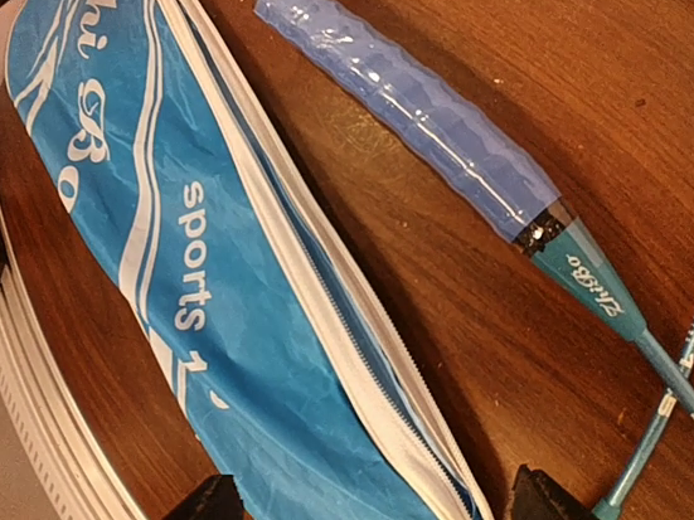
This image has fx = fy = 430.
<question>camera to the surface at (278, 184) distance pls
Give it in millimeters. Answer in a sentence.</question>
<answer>Relative to the camera, the surface at (278, 184) sits at a depth of 182 mm.</answer>
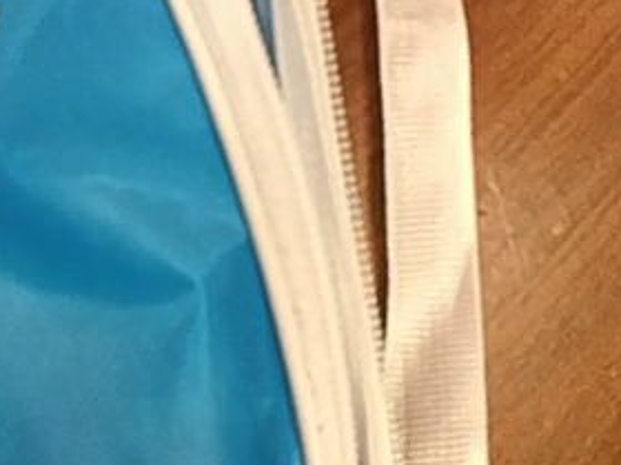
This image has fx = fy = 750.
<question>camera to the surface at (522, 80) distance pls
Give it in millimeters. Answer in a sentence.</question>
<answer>Relative to the camera, the surface at (522, 80) sits at a depth of 141 mm.</answer>
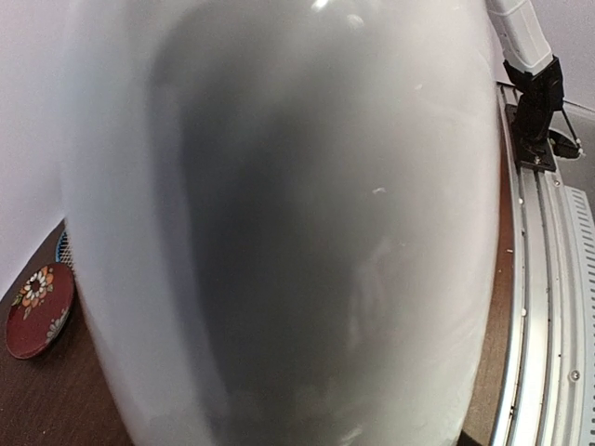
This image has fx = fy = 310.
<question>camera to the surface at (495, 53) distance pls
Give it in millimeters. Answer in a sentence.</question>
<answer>Relative to the camera, the surface at (495, 53) sits at a depth of 509 mm.</answer>
